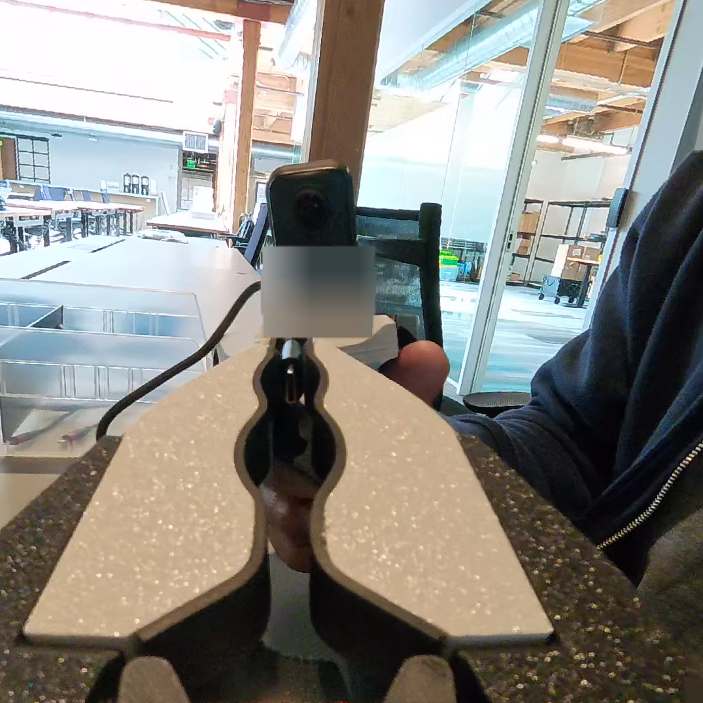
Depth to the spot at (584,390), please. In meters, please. ~0.418 metres
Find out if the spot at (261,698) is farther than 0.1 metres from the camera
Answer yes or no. Yes
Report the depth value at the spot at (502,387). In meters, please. ~3.609 metres
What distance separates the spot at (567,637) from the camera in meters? ~0.063 metres
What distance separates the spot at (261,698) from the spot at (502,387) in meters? ~3.547 metres
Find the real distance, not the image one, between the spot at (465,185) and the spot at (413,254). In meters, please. ~2.794 metres
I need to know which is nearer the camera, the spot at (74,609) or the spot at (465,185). The spot at (74,609)
